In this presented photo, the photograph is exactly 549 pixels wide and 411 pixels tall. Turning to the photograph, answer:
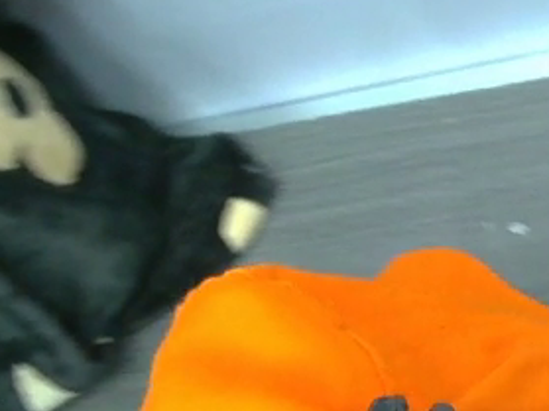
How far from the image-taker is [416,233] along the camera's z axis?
21.80 inches

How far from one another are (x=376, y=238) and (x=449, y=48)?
0.138 meters

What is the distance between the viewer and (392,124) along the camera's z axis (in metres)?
0.596

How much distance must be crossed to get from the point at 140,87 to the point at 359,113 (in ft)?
0.525

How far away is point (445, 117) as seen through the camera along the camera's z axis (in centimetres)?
57.9

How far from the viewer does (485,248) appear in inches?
20.67

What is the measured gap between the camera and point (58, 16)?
23.26 inches

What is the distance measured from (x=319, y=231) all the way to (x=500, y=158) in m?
0.132

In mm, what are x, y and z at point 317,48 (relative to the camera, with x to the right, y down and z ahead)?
(32, -104, 593)

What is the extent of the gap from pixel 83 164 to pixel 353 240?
0.574ft

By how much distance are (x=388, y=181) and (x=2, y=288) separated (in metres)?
0.247

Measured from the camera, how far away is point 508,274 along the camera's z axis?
0.511 m

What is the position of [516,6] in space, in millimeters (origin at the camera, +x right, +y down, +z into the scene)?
(153, -125, 537)

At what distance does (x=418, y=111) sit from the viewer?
23.25 inches

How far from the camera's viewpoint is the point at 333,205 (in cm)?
59.1

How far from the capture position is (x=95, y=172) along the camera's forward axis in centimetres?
56.9

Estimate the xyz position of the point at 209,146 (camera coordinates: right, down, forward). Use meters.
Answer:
(-0.042, -0.040, 0.632)
